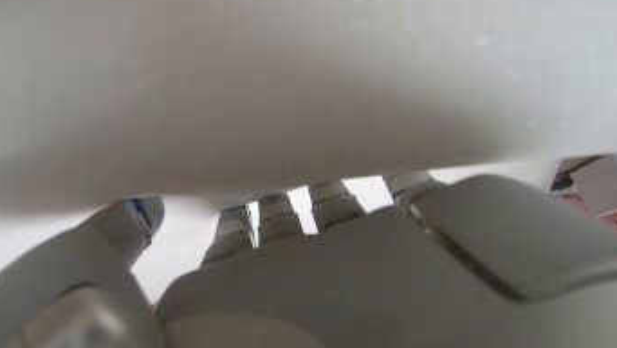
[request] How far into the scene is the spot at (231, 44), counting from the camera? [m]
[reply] ~0.074 m
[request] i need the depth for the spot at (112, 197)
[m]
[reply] ~0.097 m
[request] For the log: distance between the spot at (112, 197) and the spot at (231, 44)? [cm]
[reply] ~5.2 cm
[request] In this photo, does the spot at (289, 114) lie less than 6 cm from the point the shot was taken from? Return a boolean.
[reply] false
